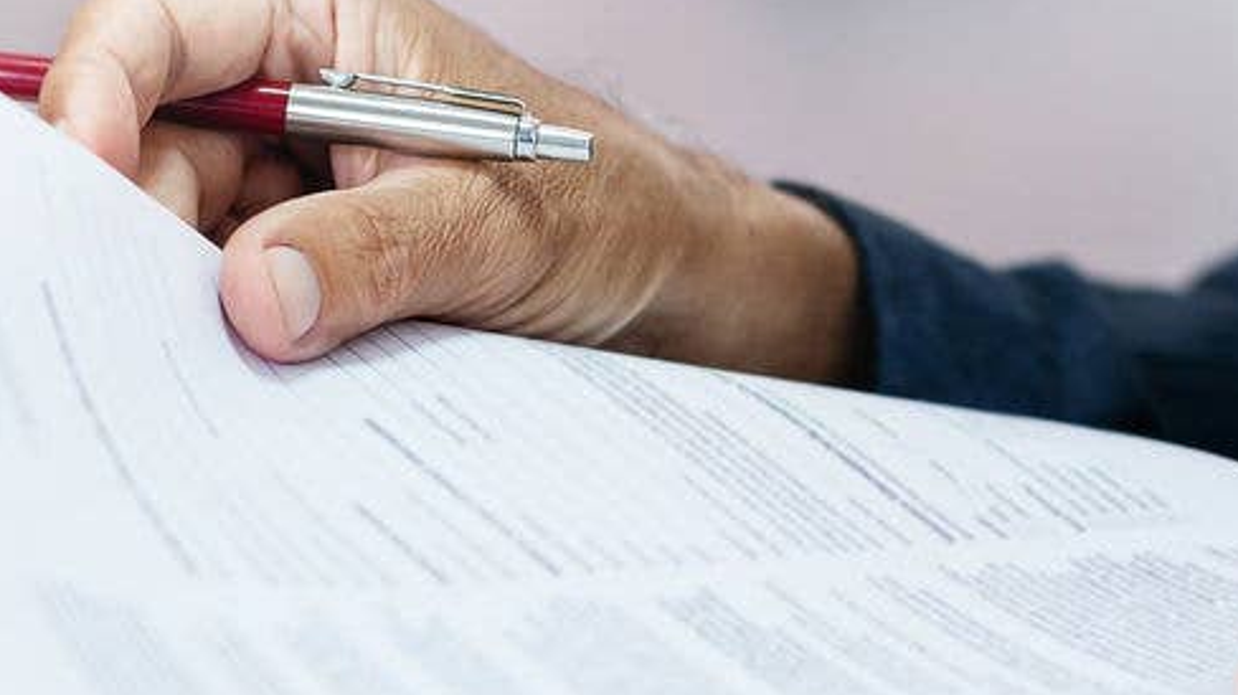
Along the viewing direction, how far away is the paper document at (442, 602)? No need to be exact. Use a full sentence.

In camera coordinates, the paper document at (442, 602) has a depth of 69 cm.

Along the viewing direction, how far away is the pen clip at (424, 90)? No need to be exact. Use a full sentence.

In camera coordinates, the pen clip at (424, 90) has a depth of 84 cm.

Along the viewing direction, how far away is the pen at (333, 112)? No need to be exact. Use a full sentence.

In camera coordinates, the pen at (333, 112) has a depth of 84 cm.

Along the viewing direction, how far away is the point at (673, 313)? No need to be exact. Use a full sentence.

In camera coordinates, the point at (673, 313) has a depth of 89 cm.

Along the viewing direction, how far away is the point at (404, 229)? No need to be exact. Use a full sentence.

In camera coordinates, the point at (404, 229) has a depth of 80 cm.

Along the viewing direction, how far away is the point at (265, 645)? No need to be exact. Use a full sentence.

In camera coordinates, the point at (265, 645) has a depth of 67 cm.

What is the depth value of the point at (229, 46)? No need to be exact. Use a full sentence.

From the viewpoint of this photo, the point at (229, 46) is 85 cm away.

